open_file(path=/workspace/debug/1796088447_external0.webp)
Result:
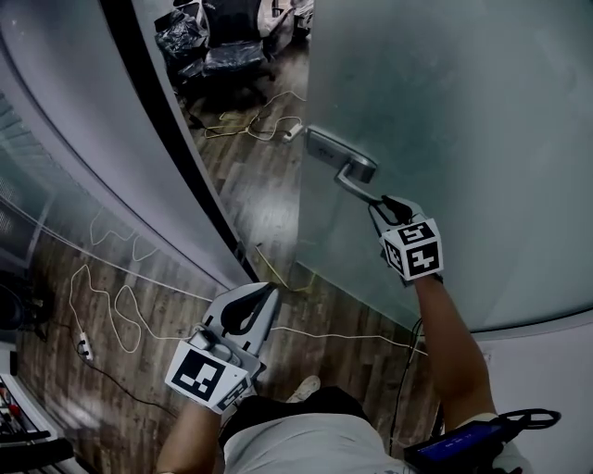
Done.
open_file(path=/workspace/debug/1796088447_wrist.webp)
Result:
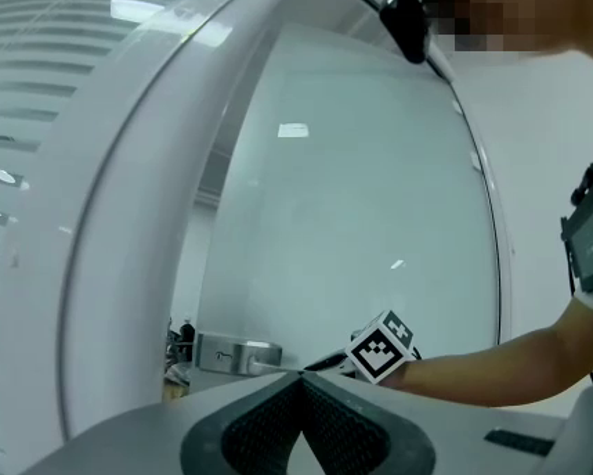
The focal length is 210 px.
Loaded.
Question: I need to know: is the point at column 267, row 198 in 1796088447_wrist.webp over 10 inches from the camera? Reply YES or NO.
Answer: YES

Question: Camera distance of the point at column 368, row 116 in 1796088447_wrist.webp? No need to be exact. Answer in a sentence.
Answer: I'd say 25 inches.

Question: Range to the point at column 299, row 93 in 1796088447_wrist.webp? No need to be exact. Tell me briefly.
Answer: Around 25 inches.

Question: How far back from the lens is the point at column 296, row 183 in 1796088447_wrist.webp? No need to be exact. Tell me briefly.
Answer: Looks like 20 inches.

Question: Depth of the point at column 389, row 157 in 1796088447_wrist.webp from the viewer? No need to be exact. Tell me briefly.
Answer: 23 inches, roughly.

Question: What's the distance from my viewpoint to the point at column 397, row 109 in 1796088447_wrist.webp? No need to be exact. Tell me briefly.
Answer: Somewhere near 26 inches.

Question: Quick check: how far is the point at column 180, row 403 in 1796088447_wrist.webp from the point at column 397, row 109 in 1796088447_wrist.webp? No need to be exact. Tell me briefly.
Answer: 35 inches or so.

